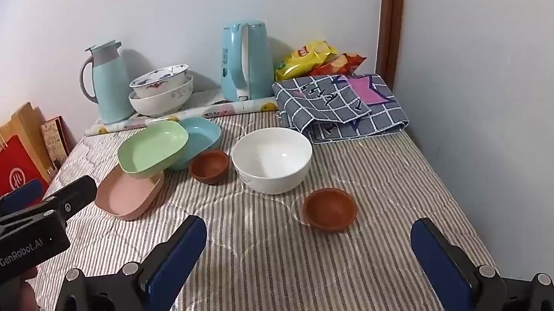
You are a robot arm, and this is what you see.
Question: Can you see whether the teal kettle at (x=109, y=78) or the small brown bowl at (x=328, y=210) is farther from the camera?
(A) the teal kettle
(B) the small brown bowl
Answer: A

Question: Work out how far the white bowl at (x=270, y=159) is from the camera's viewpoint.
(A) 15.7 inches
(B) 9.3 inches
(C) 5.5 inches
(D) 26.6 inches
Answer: A

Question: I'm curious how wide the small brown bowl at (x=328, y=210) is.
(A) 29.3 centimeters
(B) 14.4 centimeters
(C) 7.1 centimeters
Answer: C

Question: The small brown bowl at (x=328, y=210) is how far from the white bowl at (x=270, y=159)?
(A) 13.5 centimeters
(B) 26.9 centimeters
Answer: A

